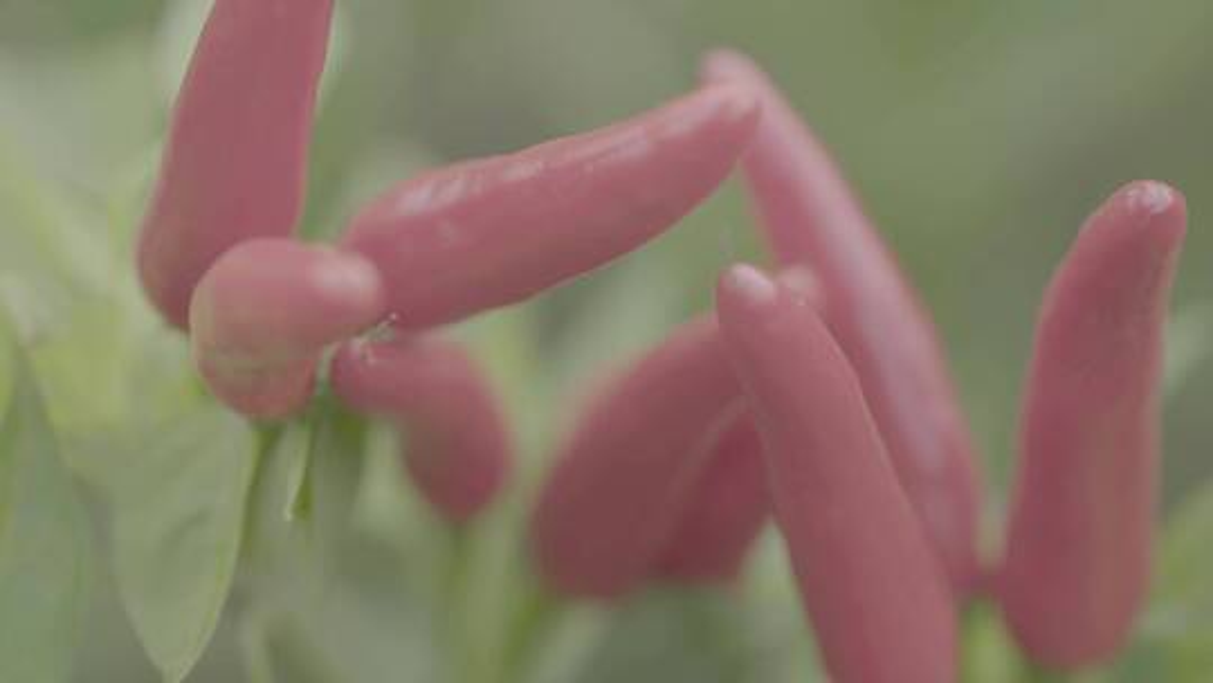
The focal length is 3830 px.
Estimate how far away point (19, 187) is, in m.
0.328
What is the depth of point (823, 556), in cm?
29.0
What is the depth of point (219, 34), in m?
0.279
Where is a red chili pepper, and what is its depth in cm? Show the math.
Pixel: (865, 317)
Endpoints: (740, 57), (978, 574)
Size in the image = sqrt((978 - 740)^2 + (574 - 57)^2) = 569 px
Physical size ≈ 4.6 cm
Distance from the camera = focal length * physical size / size in the image = 3830 * 4.6 / 569 = 31.0 cm
